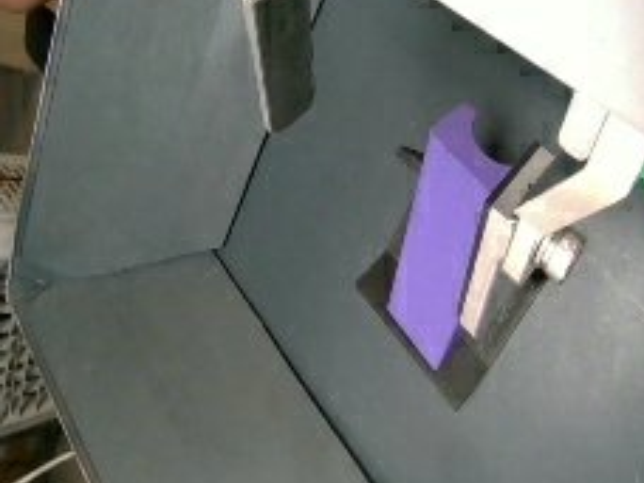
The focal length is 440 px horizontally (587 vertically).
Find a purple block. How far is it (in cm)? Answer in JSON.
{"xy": [458, 179], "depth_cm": 25.5}
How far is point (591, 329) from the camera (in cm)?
33.0
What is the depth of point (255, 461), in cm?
44.1
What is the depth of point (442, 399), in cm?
39.7
